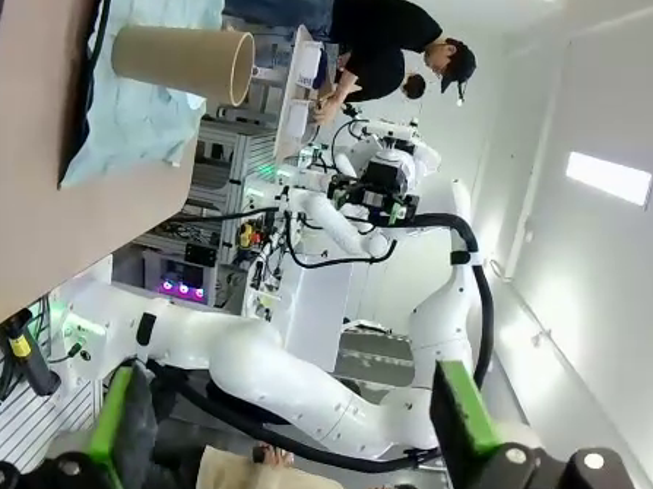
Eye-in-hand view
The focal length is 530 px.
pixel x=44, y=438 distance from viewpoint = 0.9m
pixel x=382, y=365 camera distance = 5.0m
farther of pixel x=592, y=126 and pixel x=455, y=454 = pixel x=592, y=126
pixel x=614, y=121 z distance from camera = 3.1m
